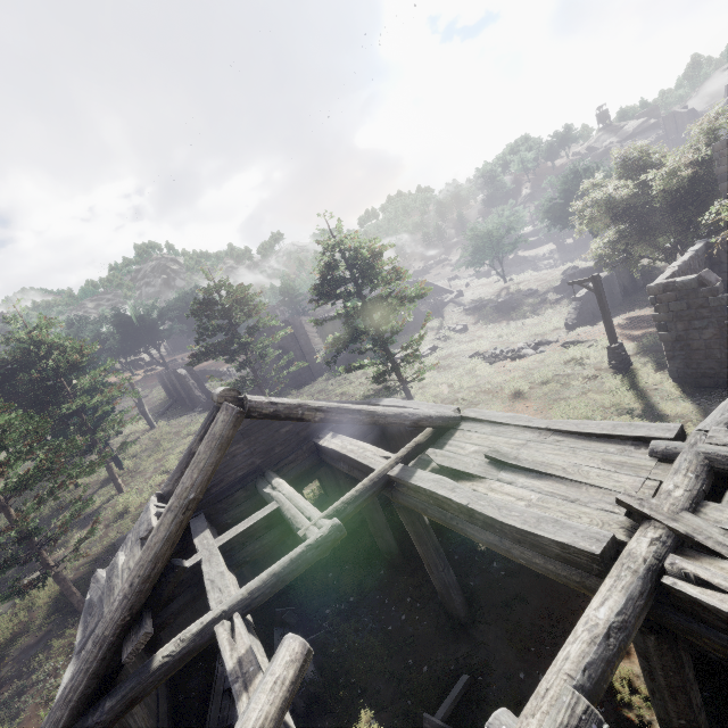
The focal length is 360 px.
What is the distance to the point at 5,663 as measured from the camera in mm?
12008

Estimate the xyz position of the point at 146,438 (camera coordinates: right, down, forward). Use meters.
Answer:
(-18.50, 6.33, 30.91)

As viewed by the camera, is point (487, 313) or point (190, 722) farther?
point (487, 313)

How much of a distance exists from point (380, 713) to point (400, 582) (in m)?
3.15

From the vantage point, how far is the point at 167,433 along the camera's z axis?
3005 centimetres

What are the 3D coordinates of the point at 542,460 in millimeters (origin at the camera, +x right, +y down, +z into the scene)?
(3083, 1665, 6305)

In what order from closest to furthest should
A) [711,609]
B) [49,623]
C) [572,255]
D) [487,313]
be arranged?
[711,609] → [49,623] → [487,313] → [572,255]

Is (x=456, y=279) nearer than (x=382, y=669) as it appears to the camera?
No

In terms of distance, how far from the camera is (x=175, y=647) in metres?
5.66

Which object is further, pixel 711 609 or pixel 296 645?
pixel 296 645

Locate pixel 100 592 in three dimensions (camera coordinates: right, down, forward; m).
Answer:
(-5.48, 4.75, 7.58)

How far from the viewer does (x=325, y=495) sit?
1259 cm

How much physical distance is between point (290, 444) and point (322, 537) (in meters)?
5.07

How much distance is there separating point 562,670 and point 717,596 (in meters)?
1.63

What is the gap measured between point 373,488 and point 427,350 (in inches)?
1022

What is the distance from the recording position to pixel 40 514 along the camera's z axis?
72.9ft

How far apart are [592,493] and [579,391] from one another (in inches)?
549

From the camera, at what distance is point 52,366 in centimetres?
1939

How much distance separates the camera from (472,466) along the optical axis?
271 inches

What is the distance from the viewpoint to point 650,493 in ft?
16.0

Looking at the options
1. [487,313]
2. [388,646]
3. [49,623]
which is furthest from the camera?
[487,313]

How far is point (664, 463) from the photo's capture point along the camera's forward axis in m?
5.24

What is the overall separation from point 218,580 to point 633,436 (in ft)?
25.2
